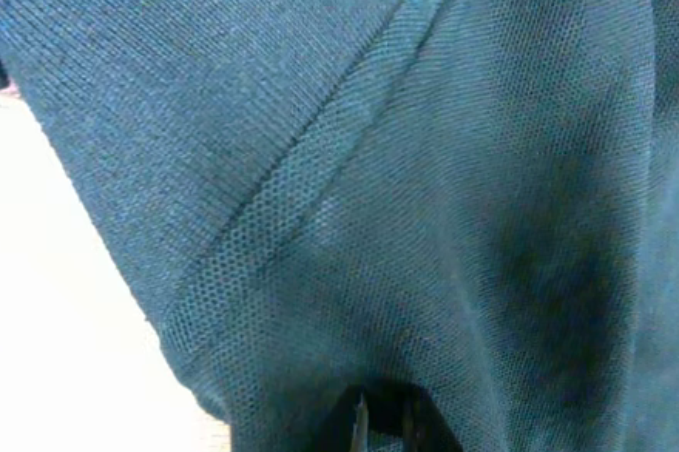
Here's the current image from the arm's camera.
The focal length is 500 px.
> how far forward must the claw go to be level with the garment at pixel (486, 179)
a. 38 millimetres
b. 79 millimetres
a.
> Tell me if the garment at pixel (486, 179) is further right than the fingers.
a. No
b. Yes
b.
